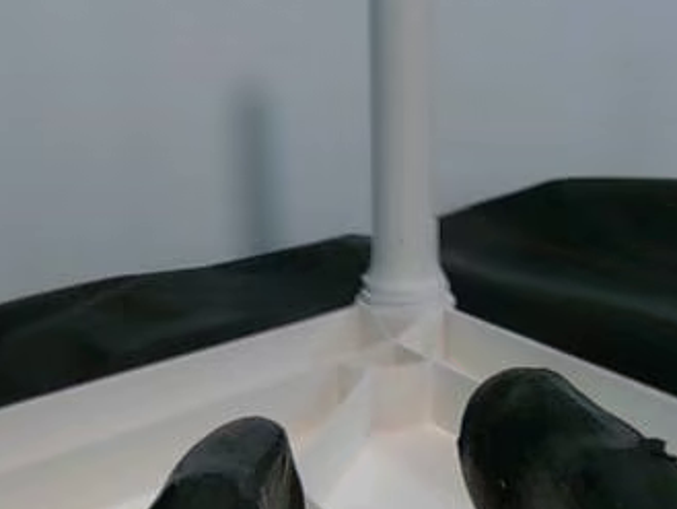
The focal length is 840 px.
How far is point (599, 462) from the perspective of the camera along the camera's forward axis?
74 mm

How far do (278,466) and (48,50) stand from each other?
55.1 centimetres

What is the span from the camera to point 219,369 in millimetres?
370

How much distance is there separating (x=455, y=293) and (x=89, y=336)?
0.236 meters

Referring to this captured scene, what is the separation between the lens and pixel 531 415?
8.8 cm

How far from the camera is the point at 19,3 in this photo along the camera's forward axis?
0.562 m

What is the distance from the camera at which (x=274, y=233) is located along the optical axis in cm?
66.7

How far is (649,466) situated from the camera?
7.3cm

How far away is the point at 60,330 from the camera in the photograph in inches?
21.13

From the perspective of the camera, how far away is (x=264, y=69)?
2.087 ft

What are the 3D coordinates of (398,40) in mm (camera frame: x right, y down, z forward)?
(29, -102, 417)

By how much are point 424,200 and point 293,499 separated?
0.356 metres

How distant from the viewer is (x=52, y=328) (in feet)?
1.772

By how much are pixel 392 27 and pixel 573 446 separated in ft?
1.181

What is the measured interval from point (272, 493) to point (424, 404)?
1.038 feet

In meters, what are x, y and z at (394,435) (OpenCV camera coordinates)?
(0.025, 0.083, 0.374)

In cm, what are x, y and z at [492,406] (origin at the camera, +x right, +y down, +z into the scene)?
(1.8, 1.8, 9.5)
